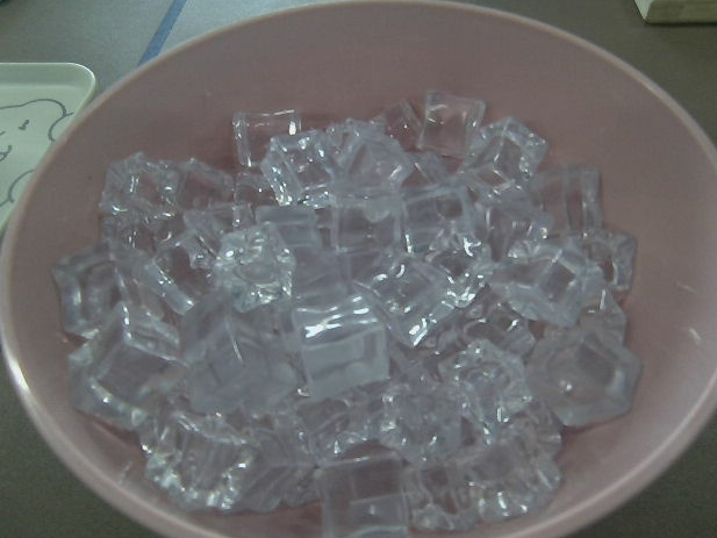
Checking: how far is the spot at (287,521) from my camera right now? Measure in centimeters. Use a full sentence.
Measured from the camera, the spot at (287,521) is 14.9 cm away.
Checking: how far is the spot at (71,417) from my camera right now? Measure in centimeters. Use a full sentence.
Measured from the camera, the spot at (71,417) is 12.7 cm away.
Checking: how far is the spot at (535,416) from my camera right now? Measure in centimeters. Use a full sentence.
Measured from the camera, the spot at (535,416) is 15.7 cm away.
Checking: how far is the spot at (45,170) from my camera right now? Measure in centimeters. Use a full sentence.
Measured from the camera, the spot at (45,170) is 16.5 cm away.
